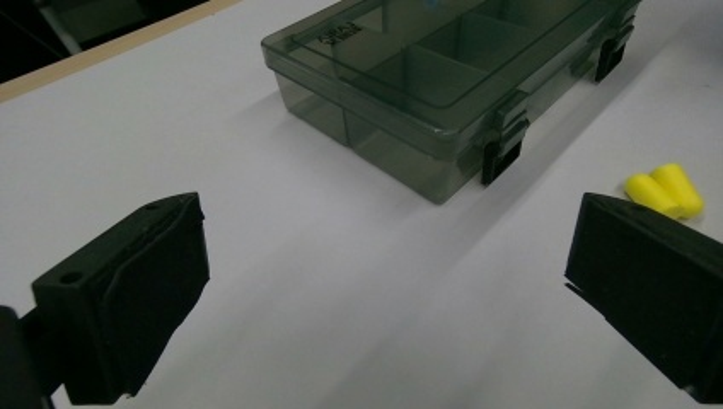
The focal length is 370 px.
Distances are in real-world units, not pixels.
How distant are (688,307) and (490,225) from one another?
105 millimetres

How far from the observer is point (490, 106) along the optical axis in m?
0.15

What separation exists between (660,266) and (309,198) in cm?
14.8

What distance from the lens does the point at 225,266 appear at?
0.549 feet

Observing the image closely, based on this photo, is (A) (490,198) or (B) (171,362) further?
(A) (490,198)

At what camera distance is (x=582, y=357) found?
0.421 feet

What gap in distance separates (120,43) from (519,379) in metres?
0.47

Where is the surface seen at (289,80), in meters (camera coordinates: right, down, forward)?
(-0.042, -0.071, 0.213)

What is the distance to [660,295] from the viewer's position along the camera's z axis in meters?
0.07

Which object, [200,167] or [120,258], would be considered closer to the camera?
[120,258]

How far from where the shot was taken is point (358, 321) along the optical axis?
0.14 m

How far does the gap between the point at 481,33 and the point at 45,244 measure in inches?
10.28

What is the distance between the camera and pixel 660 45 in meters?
0.25

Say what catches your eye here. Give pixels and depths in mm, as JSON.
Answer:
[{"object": "earplugs", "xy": [662, 190], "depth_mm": 160}]

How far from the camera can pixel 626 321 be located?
2.93 inches

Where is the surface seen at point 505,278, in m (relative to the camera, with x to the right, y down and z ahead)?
(0.059, 0.030, 0.150)

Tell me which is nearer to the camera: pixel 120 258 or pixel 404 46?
pixel 120 258

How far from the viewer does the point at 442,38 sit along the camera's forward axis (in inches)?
8.51
